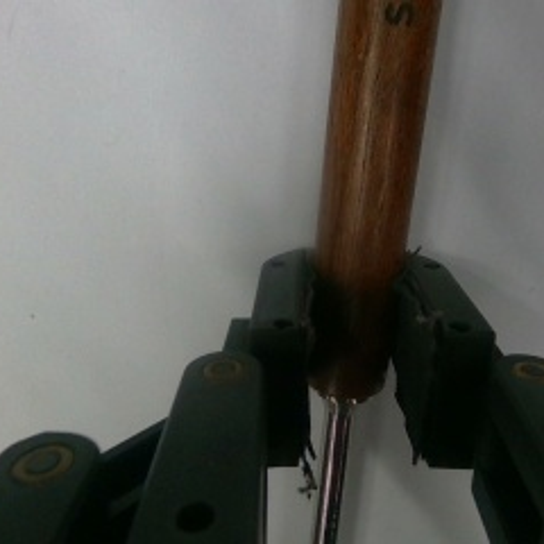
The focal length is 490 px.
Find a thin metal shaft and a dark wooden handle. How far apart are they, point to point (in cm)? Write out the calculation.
Thin metal shaft: pixel (332, 477), depth ≈ 9.3 cm
Dark wooden handle: pixel (375, 171), depth ≈ 7.9 cm
Difference across the image ≈ 5.5 cm
Depth difference = 9.3 - 7.9 = 1.4 cm
Straight-line distance = √(difference across the image² + depth difference²) = √(5.5² + 1.4²) = 5.7 cm
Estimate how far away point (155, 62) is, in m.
0.097
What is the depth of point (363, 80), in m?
0.075
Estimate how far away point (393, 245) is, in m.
0.084
